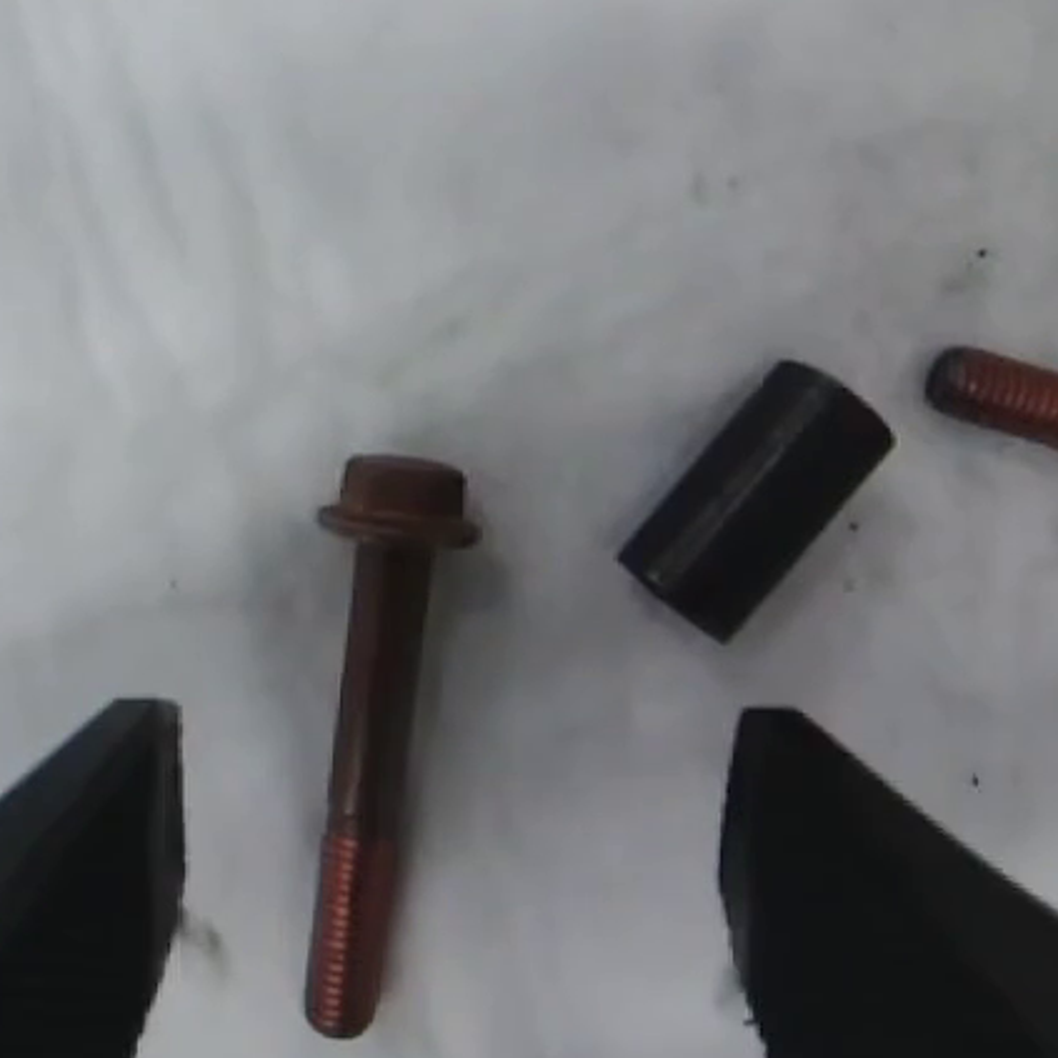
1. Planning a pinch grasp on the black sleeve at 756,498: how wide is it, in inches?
0.7 in
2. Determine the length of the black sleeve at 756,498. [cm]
3.5 cm
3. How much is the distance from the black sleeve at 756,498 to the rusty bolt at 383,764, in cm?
5.8 cm
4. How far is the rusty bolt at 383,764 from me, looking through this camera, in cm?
15.8 cm
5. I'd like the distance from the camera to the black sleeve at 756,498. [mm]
154 mm
